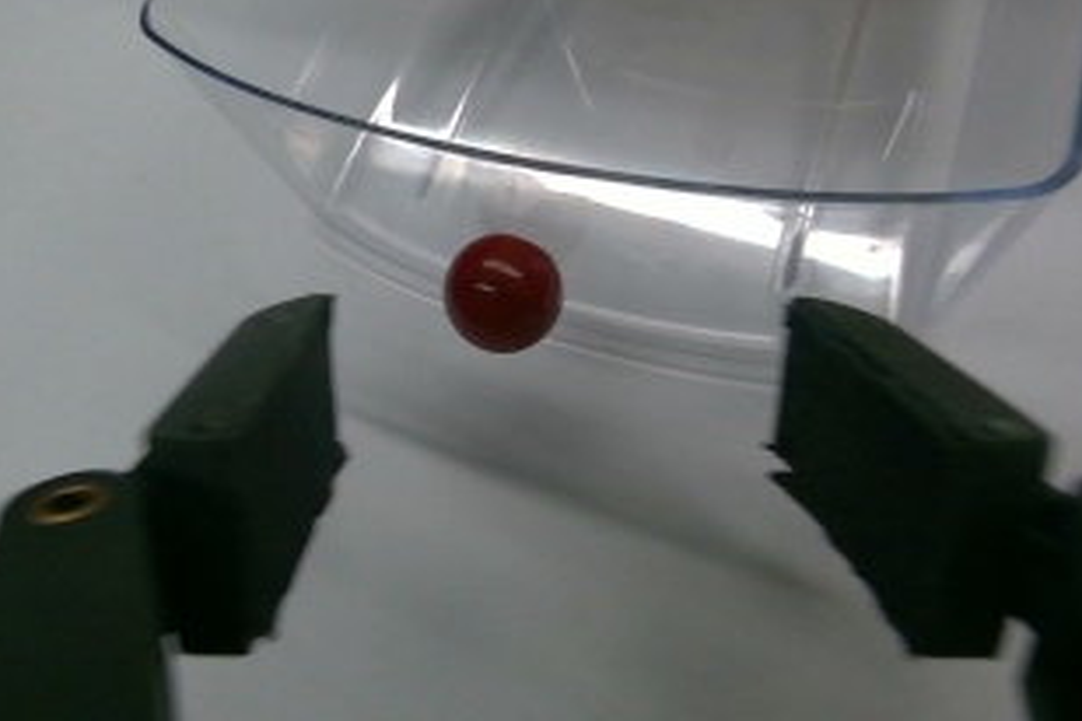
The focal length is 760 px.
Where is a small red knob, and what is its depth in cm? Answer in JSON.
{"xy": [502, 292], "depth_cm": 10.7}
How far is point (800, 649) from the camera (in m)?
0.108
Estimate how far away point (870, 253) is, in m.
0.139
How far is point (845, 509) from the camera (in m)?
0.080
